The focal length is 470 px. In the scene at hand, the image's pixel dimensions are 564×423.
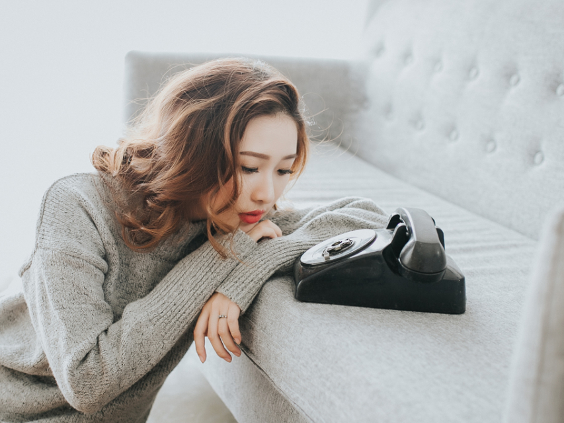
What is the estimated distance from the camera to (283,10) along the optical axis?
7.15 feet

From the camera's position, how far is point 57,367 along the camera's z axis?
0.69 meters

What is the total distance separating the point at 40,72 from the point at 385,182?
4.06ft

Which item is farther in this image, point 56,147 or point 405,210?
point 56,147

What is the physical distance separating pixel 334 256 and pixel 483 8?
1.14m

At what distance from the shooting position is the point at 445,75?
1.55 metres

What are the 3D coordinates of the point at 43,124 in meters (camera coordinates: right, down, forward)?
(-0.84, -0.31, 1.67)

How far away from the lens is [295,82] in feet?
5.96

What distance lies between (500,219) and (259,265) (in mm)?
884

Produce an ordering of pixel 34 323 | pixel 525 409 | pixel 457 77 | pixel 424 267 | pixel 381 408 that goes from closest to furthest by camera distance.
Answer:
pixel 525 409 < pixel 381 408 < pixel 424 267 < pixel 34 323 < pixel 457 77

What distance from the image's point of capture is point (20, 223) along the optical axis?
167 cm

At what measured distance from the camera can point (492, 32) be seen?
140 cm

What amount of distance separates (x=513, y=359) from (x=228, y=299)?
0.43 m

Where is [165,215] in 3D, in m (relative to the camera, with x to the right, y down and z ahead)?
(-0.21, 0.01, 0.84)

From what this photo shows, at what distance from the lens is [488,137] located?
141 centimetres

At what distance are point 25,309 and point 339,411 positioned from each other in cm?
68

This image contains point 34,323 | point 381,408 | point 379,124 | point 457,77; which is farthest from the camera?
point 379,124

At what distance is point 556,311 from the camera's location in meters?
0.40

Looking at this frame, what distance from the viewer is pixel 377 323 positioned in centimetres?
66

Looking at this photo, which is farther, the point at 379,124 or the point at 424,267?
the point at 379,124

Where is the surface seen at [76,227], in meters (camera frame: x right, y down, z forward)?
(-0.33, 0.03, 0.77)

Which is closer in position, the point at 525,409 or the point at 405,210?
the point at 525,409

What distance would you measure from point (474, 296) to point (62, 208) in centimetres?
70
